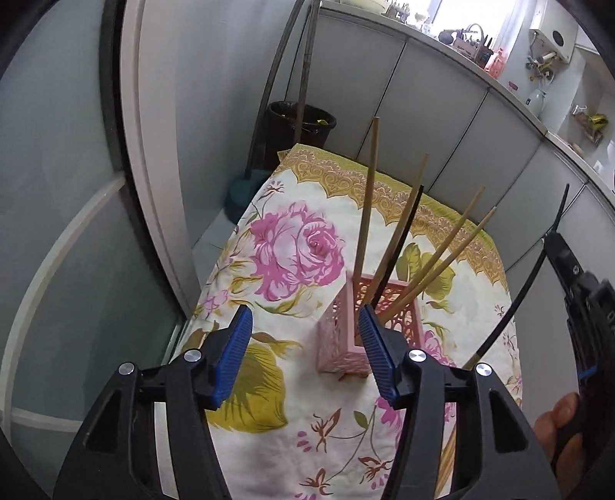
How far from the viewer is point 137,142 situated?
0.526 feet

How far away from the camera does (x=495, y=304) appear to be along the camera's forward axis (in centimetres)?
38.6

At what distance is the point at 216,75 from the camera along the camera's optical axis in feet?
1.272

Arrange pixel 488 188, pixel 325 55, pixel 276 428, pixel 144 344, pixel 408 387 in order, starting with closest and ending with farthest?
pixel 408 387, pixel 276 428, pixel 144 344, pixel 325 55, pixel 488 188

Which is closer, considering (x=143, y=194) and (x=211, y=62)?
(x=143, y=194)

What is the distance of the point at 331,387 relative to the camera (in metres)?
0.235

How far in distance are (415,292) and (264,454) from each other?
22.1cm

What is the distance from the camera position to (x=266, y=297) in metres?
0.283

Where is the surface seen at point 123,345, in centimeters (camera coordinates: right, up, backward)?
(-27.9, -14.2, -25.9)

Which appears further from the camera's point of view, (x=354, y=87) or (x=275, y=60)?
(x=354, y=87)

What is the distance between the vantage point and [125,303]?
0.823ft

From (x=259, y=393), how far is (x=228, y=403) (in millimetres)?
35

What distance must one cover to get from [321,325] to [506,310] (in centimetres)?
45.0

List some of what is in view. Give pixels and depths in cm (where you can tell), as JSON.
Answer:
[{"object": "floral cloth", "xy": [300, 239], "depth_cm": 34.8}, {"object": "long black chopstick", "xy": [520, 297]}, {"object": "pink lattice holder", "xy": [340, 346], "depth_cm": 18.9}, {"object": "black waste bin", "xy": [314, 136], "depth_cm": 73.0}]

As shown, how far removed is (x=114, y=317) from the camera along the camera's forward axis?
0.746 ft

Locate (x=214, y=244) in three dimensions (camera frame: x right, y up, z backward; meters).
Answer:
(-0.288, 0.024, -0.692)

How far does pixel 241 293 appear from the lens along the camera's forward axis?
0.910 feet

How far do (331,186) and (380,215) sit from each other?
4.26 inches
